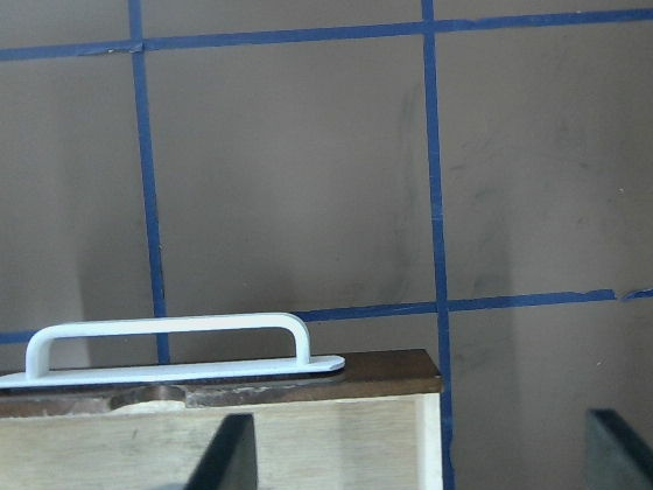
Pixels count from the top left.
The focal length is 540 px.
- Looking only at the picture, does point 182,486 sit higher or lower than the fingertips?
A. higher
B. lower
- B
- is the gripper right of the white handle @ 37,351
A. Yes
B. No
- A
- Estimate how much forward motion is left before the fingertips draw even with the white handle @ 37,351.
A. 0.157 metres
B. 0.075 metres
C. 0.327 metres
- A
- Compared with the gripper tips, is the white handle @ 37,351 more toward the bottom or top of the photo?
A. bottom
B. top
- B
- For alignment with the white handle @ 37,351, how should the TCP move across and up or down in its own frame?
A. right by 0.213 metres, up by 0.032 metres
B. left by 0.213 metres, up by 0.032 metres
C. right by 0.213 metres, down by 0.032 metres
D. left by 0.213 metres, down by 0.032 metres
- D
